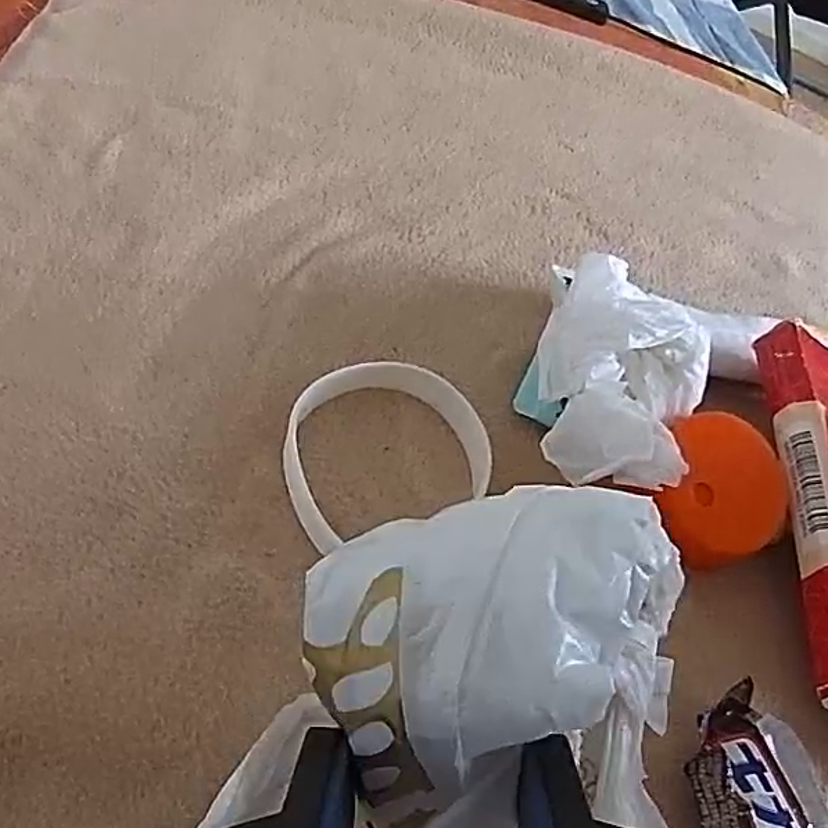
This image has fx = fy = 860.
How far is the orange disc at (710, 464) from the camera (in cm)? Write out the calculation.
Physical size: about 4.4 cm
Edges: (691, 414), (747, 558)
Size in pixels = sqrt((747 - 691)^2 + (558 - 414)^2) = 155 px
Distance from the camera = focal length * physical size / size in pixels = 860 * 4.4 / 155 = 24.4 cm
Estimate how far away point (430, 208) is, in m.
0.299
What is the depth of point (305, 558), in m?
0.213
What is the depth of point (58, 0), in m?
0.314
